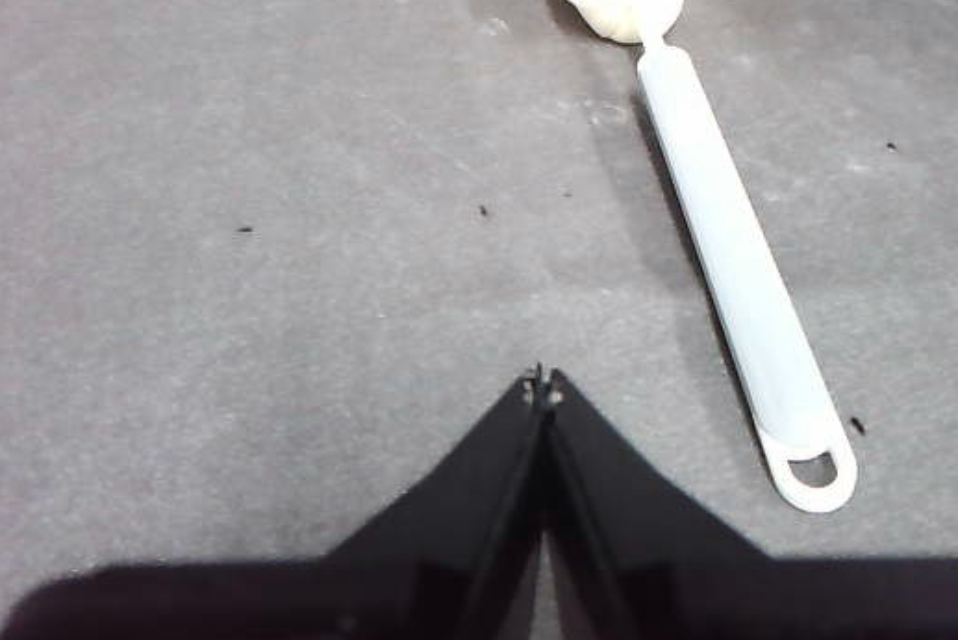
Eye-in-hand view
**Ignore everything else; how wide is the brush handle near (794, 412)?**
1.8 cm

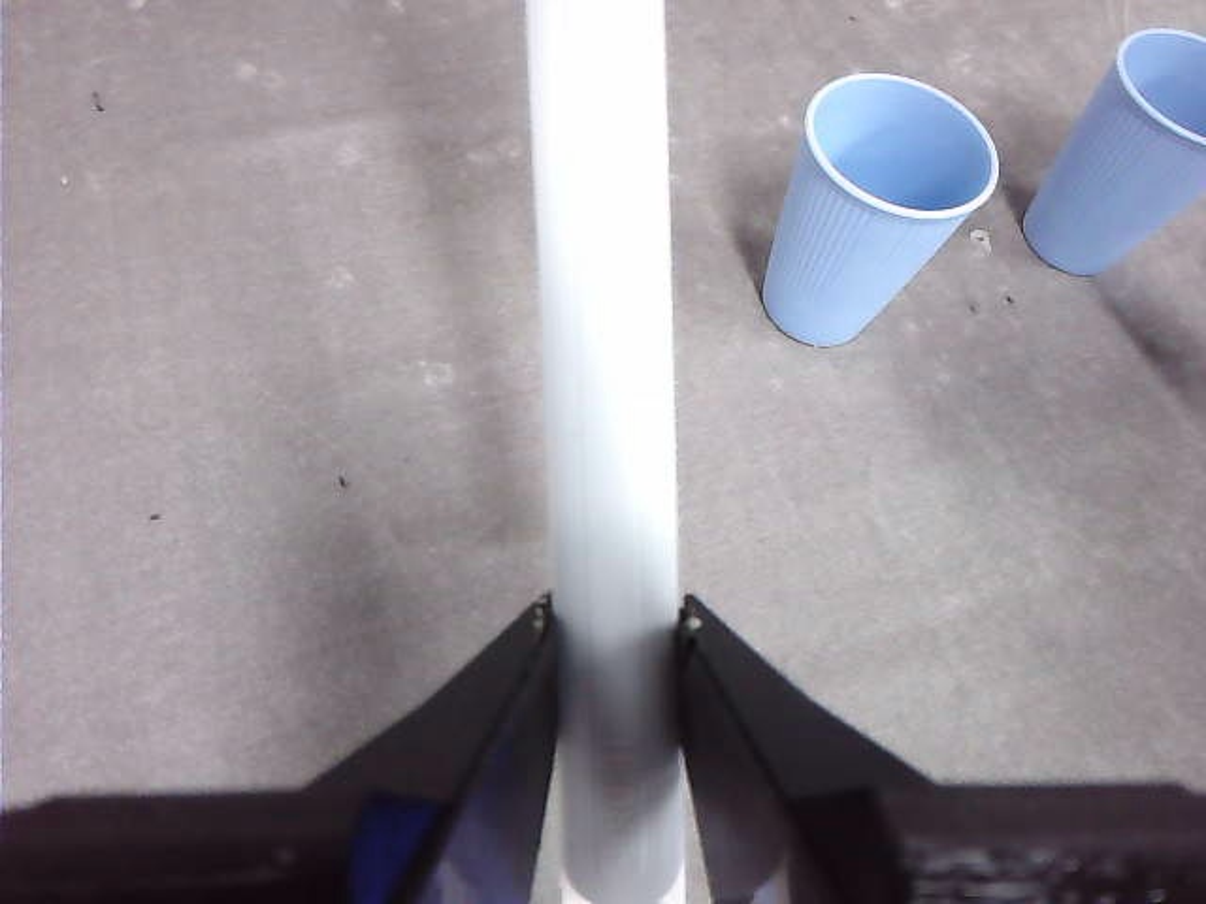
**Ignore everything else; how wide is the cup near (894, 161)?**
7.2 cm

